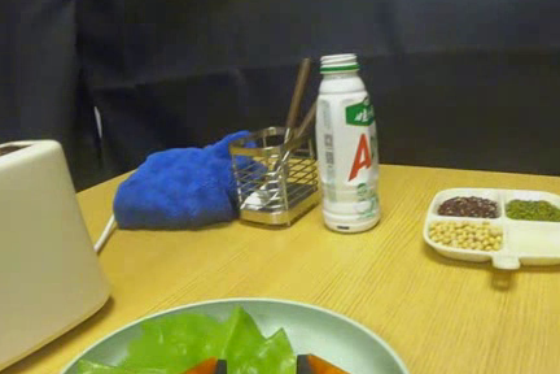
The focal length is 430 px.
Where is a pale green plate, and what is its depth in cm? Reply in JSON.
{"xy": [344, 343], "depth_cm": 24.0}
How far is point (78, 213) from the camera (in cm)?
30.7
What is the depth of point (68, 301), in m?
0.297
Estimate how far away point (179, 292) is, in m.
0.370
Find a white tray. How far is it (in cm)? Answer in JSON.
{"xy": [539, 242], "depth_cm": 33.3}
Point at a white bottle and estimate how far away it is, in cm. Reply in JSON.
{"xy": [349, 155], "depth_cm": 42.4}
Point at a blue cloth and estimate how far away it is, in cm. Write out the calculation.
Pixel: (176, 194)
Endpoints: (112, 205), (231, 177)
Span in pixels = sqrt((231 - 112)**2 + (205 - 177)**2) = 122 px
True span ~ 15.6 cm
Depth = focal length * true span / span in pixels = 430 * 15.6 / 122 = 55.0 cm
